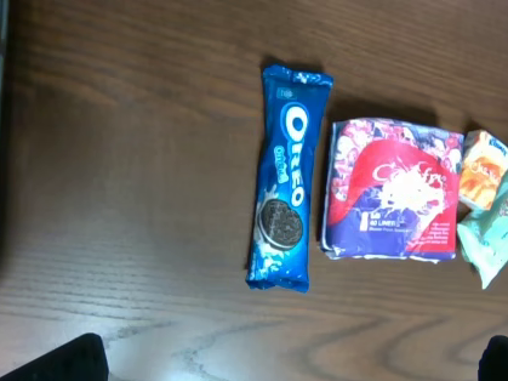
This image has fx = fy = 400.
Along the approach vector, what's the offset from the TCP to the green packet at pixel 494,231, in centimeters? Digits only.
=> 29.8
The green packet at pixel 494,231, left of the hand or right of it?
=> right
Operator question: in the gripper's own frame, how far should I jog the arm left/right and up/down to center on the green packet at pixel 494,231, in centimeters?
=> right 21.5; down 12.2
